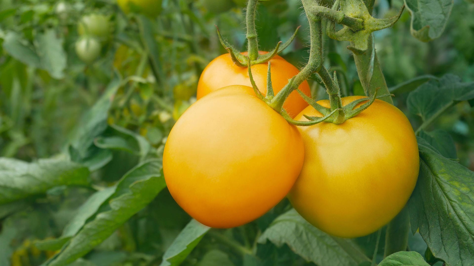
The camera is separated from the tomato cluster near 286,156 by 31 cm.
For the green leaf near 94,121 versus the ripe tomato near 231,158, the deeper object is the green leaf.
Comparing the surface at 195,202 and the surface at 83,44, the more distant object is the surface at 83,44.
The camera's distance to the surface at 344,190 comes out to 32 cm.
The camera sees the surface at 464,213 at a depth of 32 cm.
